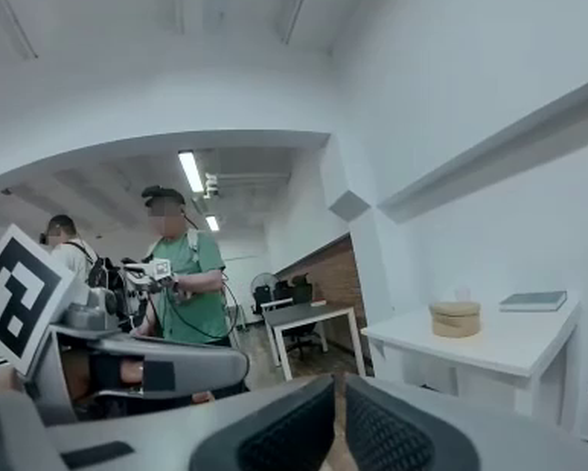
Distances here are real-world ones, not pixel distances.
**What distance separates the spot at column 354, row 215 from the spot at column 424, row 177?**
2.4 ft

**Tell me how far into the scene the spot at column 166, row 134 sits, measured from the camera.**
4.8 ft

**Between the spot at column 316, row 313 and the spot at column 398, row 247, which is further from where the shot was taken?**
the spot at column 316, row 313

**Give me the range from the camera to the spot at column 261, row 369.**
9.3 ft

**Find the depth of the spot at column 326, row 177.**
6.1 ft

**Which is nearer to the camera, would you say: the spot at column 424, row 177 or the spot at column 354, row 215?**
the spot at column 424, row 177

